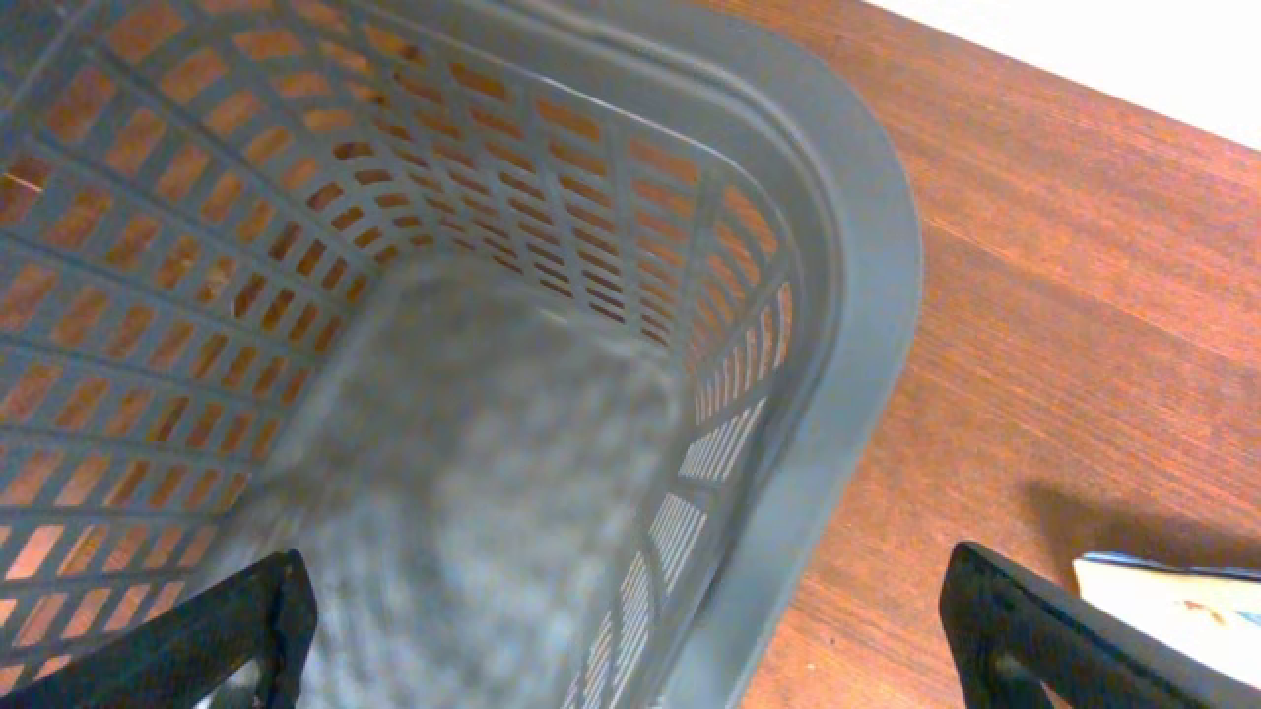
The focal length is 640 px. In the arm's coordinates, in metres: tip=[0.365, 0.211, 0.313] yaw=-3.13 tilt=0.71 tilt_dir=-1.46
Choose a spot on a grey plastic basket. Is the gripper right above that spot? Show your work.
Grey plastic basket: pixel (265, 146)
Spot straight below the gripper: (674, 533)
Error right in the picture ≈ -0.188 m
Error up in the picture ≈ 0.178 m
Picture right, in the arm's axes = (cos(yaw), sin(yaw)) = (cos(-3.13), sin(-3.13)) = (-1.000, -0.012)
Picture up, in the arm's axes = (-sin(yaw), cos(yaw)) = (0.012, -1.000)
Move = error right · picture right + error up · picture up = -0.188 · (-1.000, -0.012) + 0.178 · (0.012, -1.000) = (0.190, -0.176) m
New position = tip + move = (0.365, 0.211) + (0.190, -0.176) = (0.555, 0.035) m
Distance to move = √(0.190² + (-0.176)²) = 0.259 m
Lined up (within 0.02 m)? 0.259 ≥ 0.02, so no
